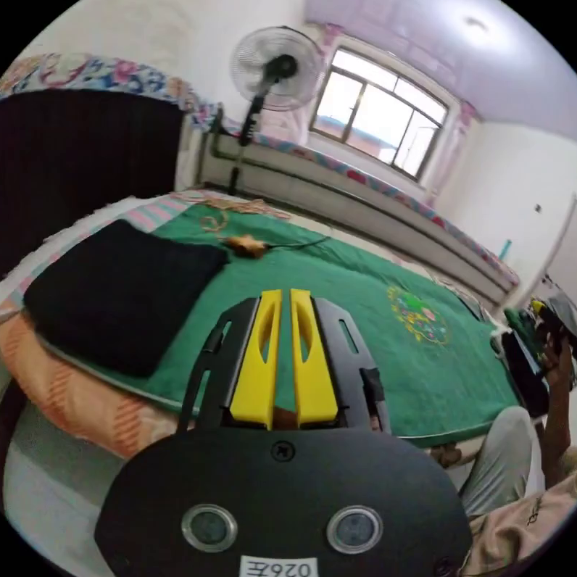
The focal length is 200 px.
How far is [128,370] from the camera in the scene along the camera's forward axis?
20.2cm

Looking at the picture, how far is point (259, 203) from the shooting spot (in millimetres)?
775

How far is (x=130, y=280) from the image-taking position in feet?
1.00

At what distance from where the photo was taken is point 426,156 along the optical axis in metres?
2.39

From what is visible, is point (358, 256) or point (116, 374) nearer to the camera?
point (116, 374)

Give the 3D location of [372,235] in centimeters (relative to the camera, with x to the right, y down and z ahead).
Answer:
(59.5, -38.2, 135.9)

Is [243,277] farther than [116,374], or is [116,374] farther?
[243,277]

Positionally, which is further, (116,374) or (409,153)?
(409,153)

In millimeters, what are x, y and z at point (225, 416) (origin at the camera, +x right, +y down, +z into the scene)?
(-22, 44, 60)

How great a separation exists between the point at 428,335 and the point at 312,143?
2.74 metres

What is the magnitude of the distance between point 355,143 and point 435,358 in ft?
10.06

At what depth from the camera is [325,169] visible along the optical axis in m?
1.11

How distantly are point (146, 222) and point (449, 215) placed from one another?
144.98 inches

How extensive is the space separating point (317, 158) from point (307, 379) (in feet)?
4.26

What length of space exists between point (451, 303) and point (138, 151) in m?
1.40

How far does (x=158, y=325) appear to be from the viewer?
0.876ft

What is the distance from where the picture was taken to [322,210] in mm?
1285

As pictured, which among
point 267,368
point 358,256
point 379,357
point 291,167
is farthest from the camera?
point 291,167

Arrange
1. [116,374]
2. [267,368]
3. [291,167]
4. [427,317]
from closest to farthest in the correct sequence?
[267,368] < [116,374] < [427,317] < [291,167]

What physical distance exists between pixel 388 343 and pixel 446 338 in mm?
273

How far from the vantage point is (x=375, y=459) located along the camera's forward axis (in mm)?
41

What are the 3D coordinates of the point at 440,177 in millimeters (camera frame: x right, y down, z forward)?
(2355, -1752, 2383)

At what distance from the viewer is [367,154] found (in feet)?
8.00
